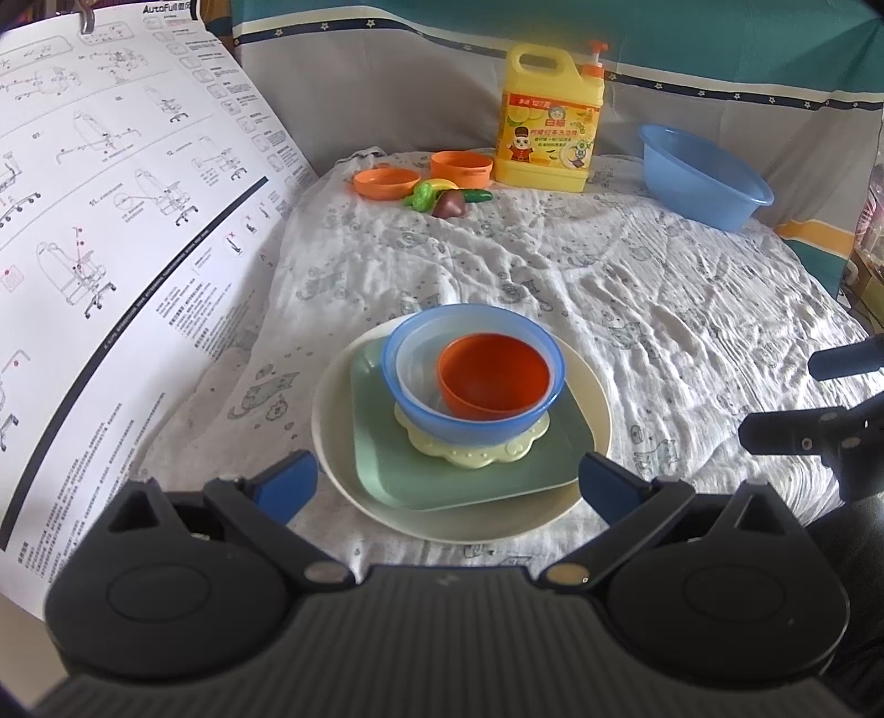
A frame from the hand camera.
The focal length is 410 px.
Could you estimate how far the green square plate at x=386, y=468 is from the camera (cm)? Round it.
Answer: 23 centimeters
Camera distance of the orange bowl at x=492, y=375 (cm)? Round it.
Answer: 25 centimeters
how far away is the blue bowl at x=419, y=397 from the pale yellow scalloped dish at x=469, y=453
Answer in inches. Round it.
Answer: 2 inches
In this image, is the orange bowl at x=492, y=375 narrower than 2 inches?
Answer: No
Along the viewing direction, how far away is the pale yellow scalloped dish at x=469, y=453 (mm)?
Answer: 229 millimeters
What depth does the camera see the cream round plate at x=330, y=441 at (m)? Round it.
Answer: 0.23 meters
